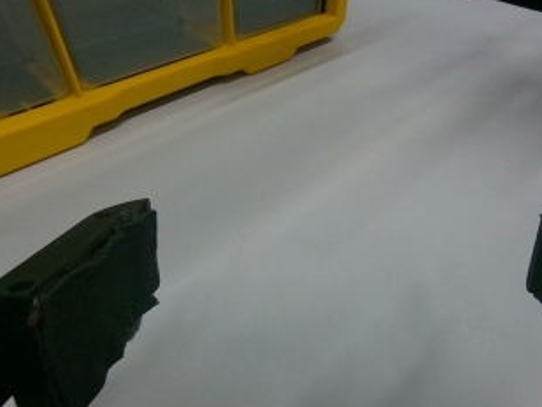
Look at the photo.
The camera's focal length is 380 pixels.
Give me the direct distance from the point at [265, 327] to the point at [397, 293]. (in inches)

2.4

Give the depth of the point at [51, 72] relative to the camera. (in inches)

8.9

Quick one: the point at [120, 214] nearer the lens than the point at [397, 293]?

Yep

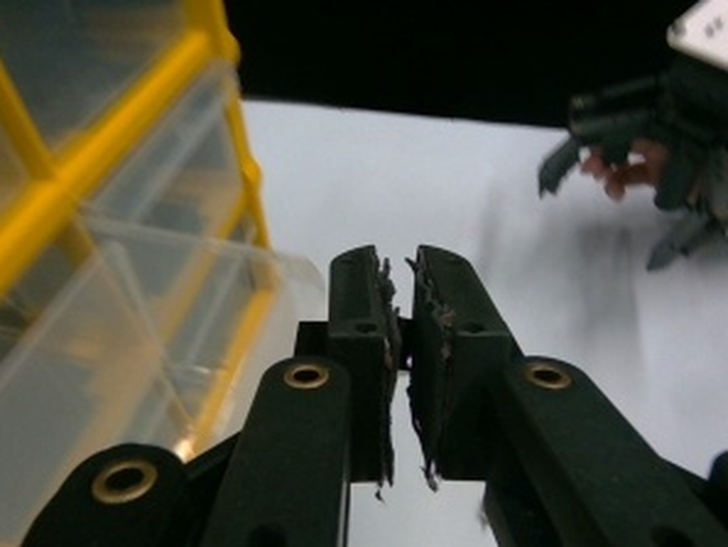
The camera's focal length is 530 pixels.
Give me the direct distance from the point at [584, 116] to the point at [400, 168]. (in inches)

8.0

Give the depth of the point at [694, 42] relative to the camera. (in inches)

12.0

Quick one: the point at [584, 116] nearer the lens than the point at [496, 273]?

Yep

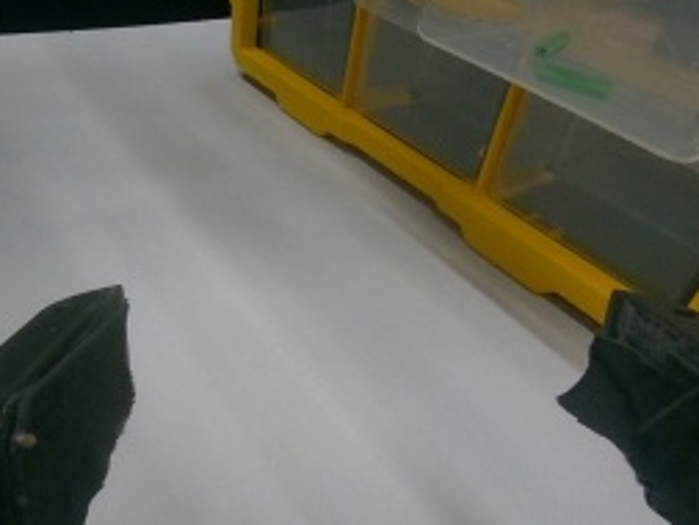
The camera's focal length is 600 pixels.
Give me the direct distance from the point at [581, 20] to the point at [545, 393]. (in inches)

5.8

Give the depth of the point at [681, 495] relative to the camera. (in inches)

3.0

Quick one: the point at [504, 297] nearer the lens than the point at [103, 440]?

Nope

